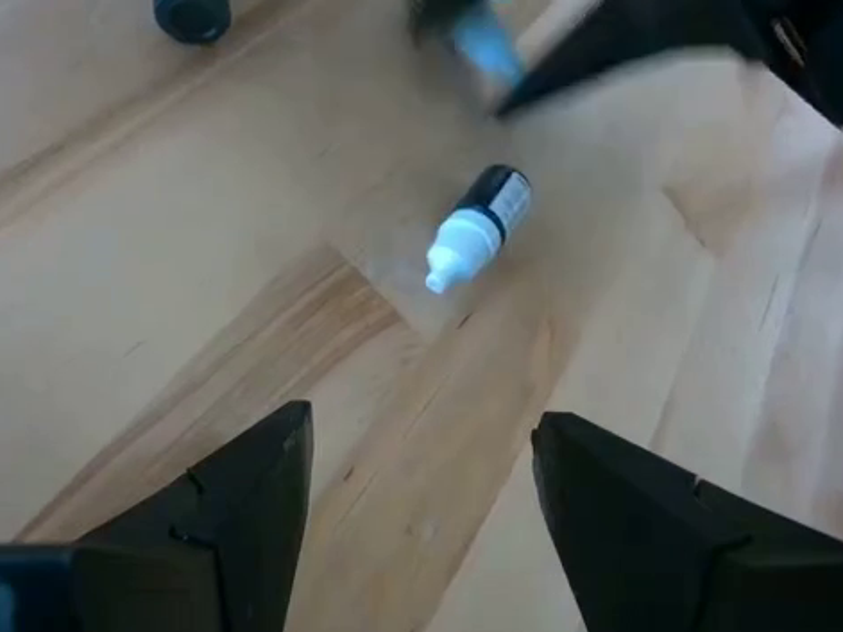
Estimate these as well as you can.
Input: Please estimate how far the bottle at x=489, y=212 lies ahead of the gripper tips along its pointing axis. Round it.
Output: Approximately 8 cm.
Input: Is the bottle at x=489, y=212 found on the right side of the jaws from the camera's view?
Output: Yes.
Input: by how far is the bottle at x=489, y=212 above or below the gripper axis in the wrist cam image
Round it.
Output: Up: 3 cm.
